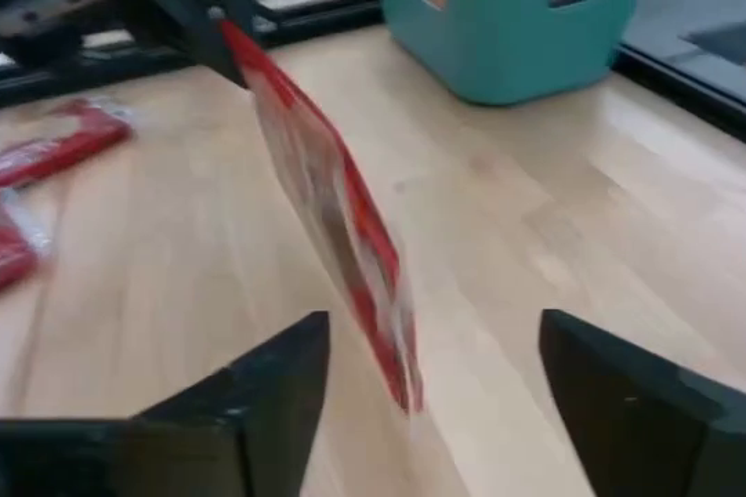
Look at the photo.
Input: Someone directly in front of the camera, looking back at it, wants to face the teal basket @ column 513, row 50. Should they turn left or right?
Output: left
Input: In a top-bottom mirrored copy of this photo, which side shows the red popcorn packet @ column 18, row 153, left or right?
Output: left
